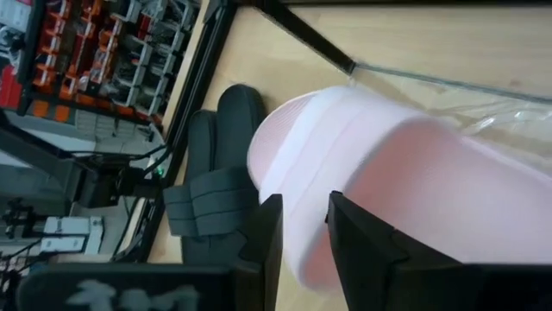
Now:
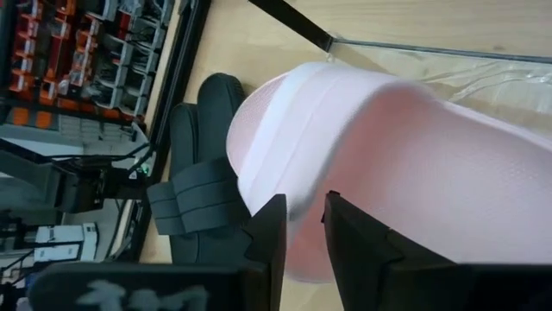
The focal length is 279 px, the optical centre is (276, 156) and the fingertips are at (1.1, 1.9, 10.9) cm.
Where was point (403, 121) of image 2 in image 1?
[421, 149]
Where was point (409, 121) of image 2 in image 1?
[427, 149]
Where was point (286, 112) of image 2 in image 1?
[311, 133]
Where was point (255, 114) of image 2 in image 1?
[280, 130]
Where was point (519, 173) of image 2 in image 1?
[523, 201]
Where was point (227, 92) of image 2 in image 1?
[248, 103]
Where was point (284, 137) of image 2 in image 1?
[308, 157]
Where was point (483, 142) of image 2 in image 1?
[497, 175]
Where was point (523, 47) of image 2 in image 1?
[538, 82]
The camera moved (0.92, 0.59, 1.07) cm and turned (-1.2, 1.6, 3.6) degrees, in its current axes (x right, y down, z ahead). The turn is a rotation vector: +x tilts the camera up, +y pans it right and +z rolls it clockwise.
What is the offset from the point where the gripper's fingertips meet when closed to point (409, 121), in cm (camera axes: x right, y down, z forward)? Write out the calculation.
In image 1: (427, 149)
Lens distortion: small
Corrected for the turn = (427, 149) rotated by (1.2, -1.6, -3.6) degrees = (416, 134)
Disparity in y = 134 - 121 = 13 px
Pixels from centre = 134 - 156 = -22 px
Depth = (focal length * move down - pixels from centre * move ahead) / disparity = (279 * 0.59 - (-22) * 1.07) / 13 = (164.61 - (-23.54)) / 13 = 188.15 / 13 = 14.5 cm
Right of the camera = (x - centre x) * depth / focal length = (409 - 276) * 14.5 / 279 = 6.9 cm
Down from the camera = (y - centre y) * depth / focal length = (121 - 156) * 14.5 / 279 = -1.8 cm
Offset = (right, down, depth) - fingertips = (6.9, -1.8, 14.5) - (1.1, 1.9, 10.9) = (5.8, -3.7, 3.6) cm
If I closed now, would that point be between the fingertips? no
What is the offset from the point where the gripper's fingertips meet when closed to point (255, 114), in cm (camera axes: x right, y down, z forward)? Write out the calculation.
In image 1: (280, 130)
Lens distortion: small
Corrected for the turn = (280, 130) rotated by (1.2, -1.6, -3.6) degrees = (270, 124)
Disparity in x = 270 - 255 = 15 px
Pixels from centre = 270 - 276 = -6 px
Depth = (focal length * move right - pixels from centre * move ahead) / disparity = (279 * 0.92 - (-6) * 1.07) / 15 = (256.68 - (-6.42)) / 15 = 263.1 / 15 = 17.5 cm
Right of the camera = (x - centre x) * depth / focal length = (255 - 276) * 17.5 / 279 = -1.3 cm
Down from the camera = (y - centre y) * depth / focal length = (114 - 156) * 17.5 / 279 = -2.6 cm
Offset = (right, down, depth) - fingertips = (-1.3, -2.6, 17.5) - (1.1, 1.9, 10.9) = (-2.4, -4.5, 6.6) cm
If I closed now, would that point be between the fingertips? no
